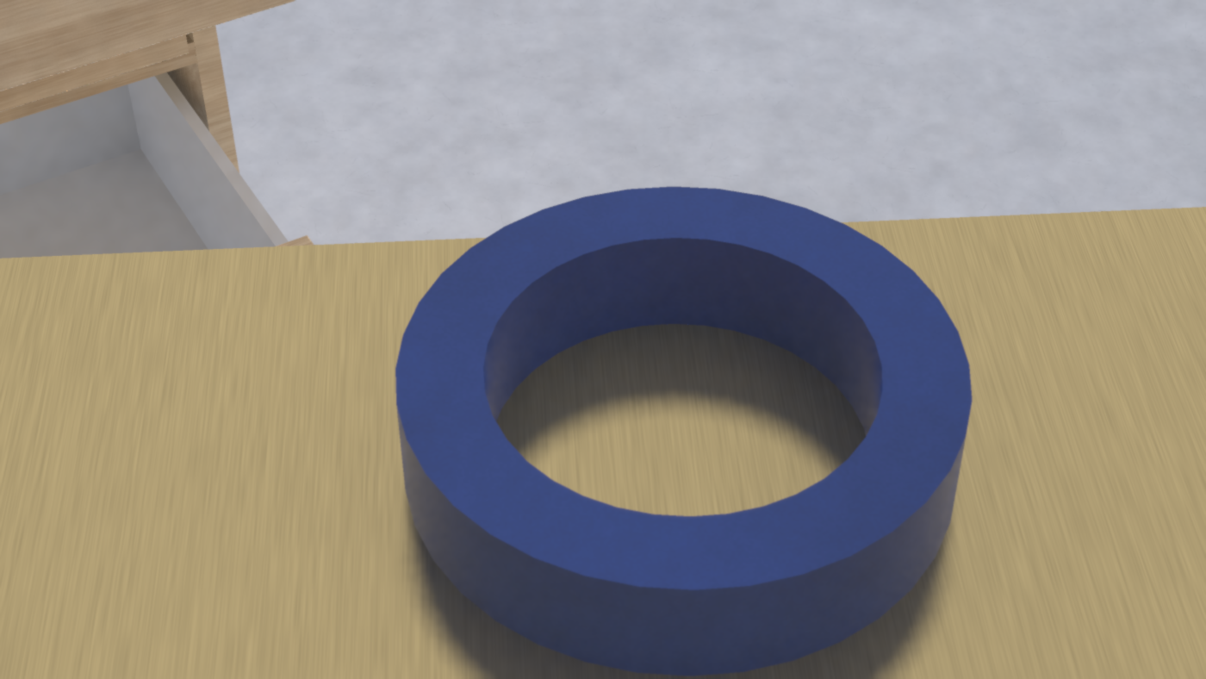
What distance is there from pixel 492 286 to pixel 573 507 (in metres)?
0.061

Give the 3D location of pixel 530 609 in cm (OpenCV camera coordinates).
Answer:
(-1.3, 4.8, 35.2)

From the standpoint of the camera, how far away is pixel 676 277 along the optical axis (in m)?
0.411

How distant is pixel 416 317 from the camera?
1.267 feet

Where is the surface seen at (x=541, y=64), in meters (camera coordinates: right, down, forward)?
(-0.062, -0.277, 1.988)

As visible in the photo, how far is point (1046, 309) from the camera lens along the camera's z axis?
1.389ft

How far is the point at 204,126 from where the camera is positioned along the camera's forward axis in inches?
47.50

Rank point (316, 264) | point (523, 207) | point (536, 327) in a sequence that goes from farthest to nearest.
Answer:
point (523, 207) > point (316, 264) > point (536, 327)

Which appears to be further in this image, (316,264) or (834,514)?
(316,264)

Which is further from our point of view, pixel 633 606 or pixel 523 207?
pixel 523 207

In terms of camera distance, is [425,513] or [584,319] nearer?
[425,513]

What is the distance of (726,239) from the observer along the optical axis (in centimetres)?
40.3

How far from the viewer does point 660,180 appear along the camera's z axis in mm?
1851

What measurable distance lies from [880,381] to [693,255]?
0.052 metres

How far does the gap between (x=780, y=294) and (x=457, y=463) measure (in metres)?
0.085

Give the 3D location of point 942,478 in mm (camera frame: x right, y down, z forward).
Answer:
(61, 25, 355)

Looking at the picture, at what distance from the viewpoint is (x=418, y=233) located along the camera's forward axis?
1.795 m

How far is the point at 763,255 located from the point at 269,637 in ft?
0.410

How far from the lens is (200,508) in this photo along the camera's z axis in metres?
0.382

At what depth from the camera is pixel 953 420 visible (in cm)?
36.5

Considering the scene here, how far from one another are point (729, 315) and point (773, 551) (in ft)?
0.278

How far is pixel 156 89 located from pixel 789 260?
3.035 feet

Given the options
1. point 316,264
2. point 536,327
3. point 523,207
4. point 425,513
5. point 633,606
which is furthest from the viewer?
point 523,207
